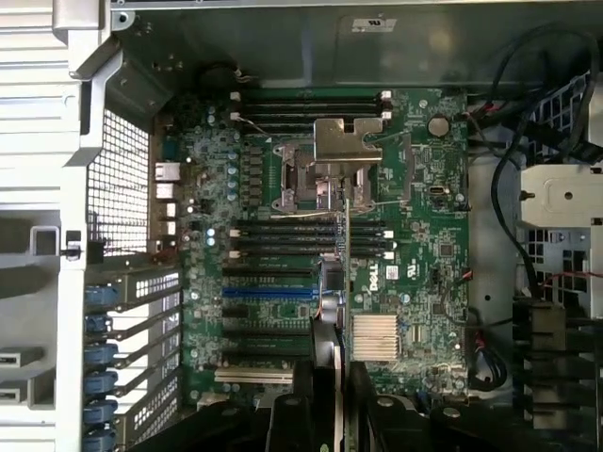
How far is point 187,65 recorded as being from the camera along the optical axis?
33.0cm

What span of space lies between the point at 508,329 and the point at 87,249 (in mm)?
376

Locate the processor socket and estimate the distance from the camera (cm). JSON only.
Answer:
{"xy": [306, 182], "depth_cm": 37.0}

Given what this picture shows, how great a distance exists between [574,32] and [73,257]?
0.368m

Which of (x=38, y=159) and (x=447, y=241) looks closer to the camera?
(x=447, y=241)

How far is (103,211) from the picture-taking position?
10.04 inches

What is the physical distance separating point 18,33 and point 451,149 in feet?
1.617

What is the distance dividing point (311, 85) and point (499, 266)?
0.861ft

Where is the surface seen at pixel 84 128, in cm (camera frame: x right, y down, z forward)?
(-14.5, -6.9, 24.7)

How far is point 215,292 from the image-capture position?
1.229ft

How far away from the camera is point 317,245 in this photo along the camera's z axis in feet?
1.207

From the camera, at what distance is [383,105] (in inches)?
14.08

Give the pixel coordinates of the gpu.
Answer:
[345,253]

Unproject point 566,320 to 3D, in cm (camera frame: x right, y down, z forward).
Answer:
(21.1, 7.1, 29.0)

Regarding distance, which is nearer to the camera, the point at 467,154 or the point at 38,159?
the point at 467,154

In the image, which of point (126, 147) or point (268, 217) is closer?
point (126, 147)

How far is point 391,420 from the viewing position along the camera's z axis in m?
0.088

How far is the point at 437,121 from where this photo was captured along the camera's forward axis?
0.364 meters

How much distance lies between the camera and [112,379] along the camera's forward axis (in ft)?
0.848
